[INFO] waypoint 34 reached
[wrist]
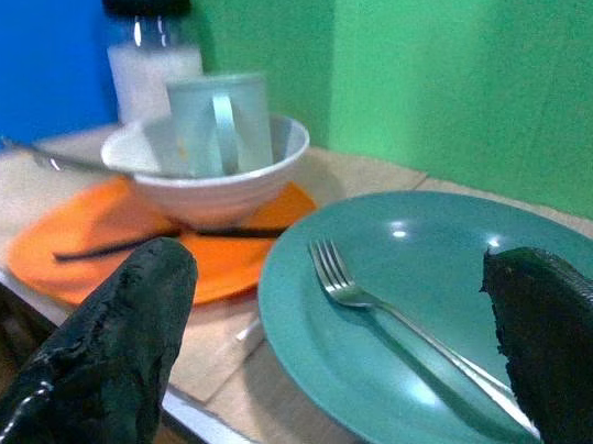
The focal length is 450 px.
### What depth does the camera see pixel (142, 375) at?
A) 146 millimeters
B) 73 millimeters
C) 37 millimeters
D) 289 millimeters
B

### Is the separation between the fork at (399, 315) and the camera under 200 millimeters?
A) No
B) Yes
A

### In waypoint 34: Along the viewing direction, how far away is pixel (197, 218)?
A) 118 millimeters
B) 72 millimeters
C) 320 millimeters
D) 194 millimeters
C

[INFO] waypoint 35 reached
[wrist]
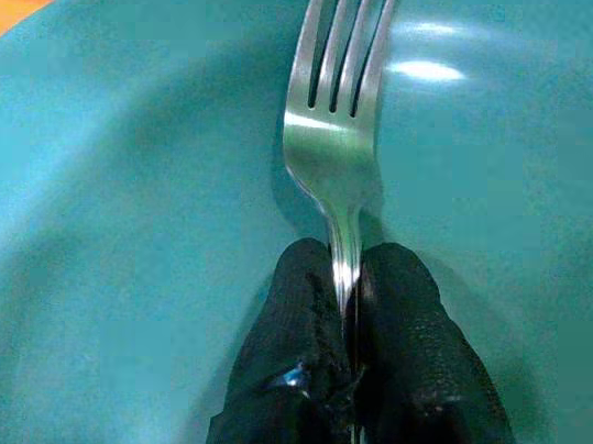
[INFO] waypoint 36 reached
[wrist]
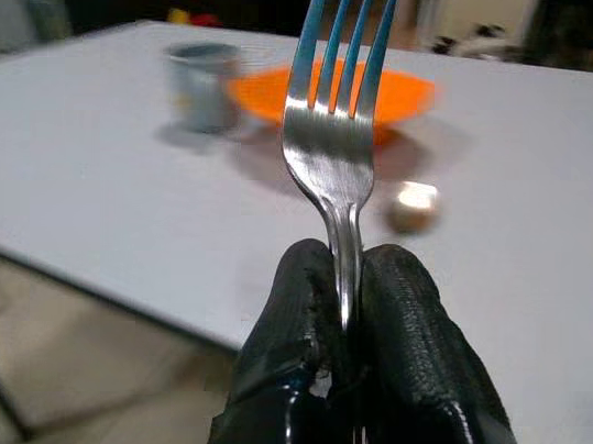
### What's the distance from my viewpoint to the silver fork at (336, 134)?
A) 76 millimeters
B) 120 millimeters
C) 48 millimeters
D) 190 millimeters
B

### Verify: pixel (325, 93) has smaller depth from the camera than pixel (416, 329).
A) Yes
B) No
B

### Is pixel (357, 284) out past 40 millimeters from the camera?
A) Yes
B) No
A

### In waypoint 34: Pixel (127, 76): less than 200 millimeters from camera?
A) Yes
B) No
B

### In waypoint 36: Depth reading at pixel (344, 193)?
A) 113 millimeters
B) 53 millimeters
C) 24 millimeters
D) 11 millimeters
A

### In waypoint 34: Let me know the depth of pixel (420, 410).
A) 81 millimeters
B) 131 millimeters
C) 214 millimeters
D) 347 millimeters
C

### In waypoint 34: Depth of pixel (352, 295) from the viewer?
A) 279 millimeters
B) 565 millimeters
A

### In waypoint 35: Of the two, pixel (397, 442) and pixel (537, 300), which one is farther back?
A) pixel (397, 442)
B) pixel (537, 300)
B

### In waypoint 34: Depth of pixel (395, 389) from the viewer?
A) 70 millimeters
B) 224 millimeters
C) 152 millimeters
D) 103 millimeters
B

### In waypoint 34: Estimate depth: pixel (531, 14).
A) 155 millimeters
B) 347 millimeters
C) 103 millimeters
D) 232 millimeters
B

